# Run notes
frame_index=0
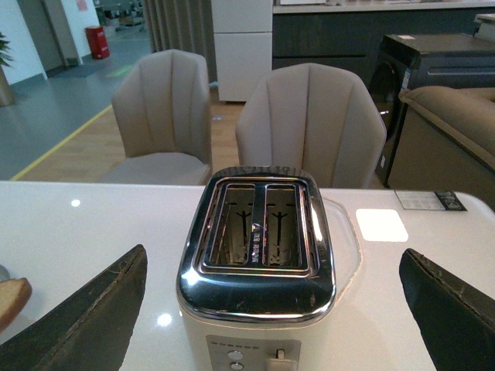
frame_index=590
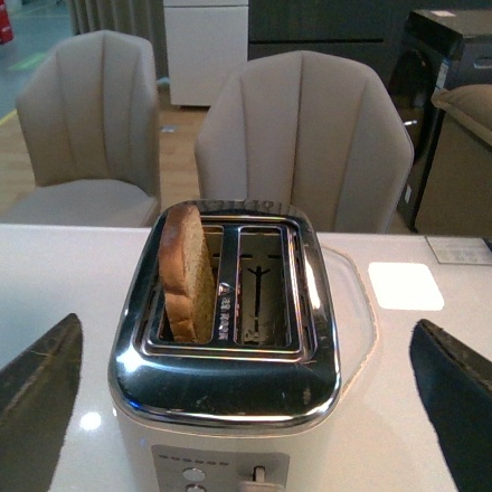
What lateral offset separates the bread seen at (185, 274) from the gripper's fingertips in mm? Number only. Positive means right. -26
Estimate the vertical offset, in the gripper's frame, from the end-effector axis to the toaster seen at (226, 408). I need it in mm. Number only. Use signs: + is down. 150
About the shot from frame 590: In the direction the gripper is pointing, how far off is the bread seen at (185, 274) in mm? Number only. 190
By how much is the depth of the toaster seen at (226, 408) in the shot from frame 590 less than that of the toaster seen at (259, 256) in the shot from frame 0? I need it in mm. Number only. 49
